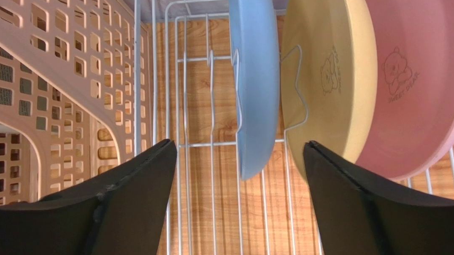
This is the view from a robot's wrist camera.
Aligning the TCP with the pink plate at x=425, y=12 requires a shift to the right.
The gap from the gripper tips to the light blue plate at x=252, y=14 is around 7.7 centimeters.
The approach-axis offset between the TCP and the pink plate at x=425, y=12 is 10.8 centimeters.
The axial distance from the jaws to the tan plate at x=327, y=24 is 11.8 centimeters.
To be in line with the tan plate at x=327, y=24, the fingertips should slide 7.4 centimeters right.
